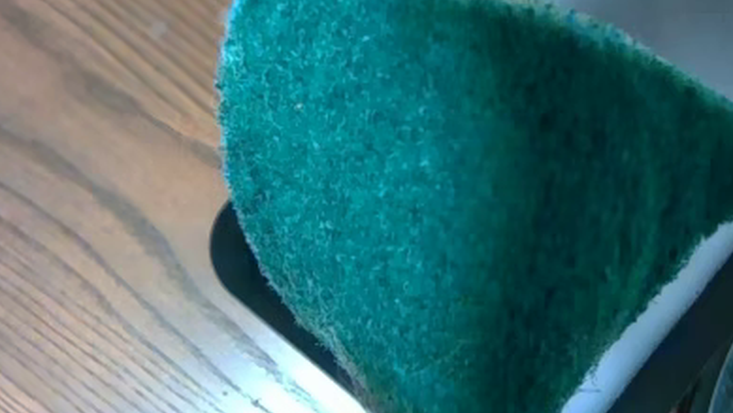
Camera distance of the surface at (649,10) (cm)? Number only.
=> 26.8
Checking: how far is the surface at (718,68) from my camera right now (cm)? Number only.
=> 26.1
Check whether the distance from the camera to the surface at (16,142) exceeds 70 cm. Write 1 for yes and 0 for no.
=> 0
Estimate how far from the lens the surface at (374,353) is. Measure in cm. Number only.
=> 6.6
